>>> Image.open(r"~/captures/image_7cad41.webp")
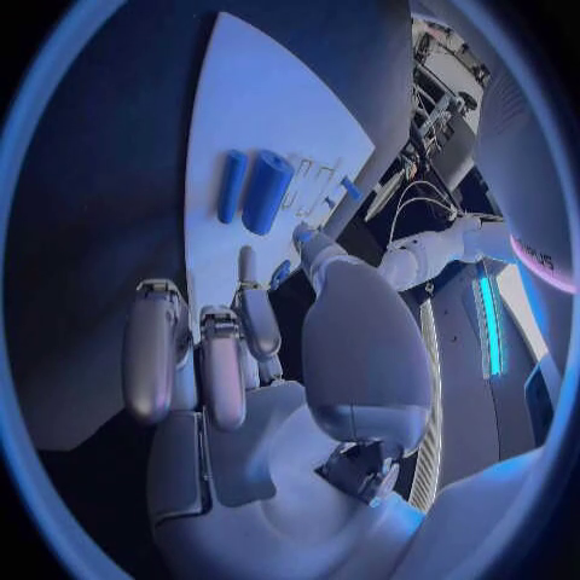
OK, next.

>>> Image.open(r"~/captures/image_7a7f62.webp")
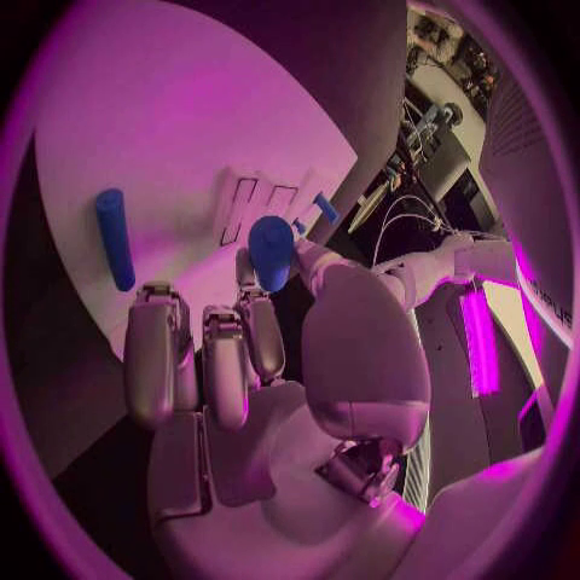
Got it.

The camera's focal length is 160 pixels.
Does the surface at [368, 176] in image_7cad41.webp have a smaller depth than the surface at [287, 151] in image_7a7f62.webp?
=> No
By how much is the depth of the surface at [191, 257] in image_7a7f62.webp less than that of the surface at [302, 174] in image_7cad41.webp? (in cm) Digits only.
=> 3.5
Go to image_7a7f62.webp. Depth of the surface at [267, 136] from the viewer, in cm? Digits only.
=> 10.3
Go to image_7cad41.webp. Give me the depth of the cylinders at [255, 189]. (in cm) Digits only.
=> 12.9
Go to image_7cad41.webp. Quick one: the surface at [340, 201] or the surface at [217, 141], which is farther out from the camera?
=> surface at [340, 201]
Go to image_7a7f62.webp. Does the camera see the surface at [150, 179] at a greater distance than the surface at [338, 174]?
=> No
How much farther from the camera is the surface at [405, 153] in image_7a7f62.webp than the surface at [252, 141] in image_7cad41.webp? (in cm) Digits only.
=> 40.0
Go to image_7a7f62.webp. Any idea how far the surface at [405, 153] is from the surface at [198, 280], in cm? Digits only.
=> 85.8
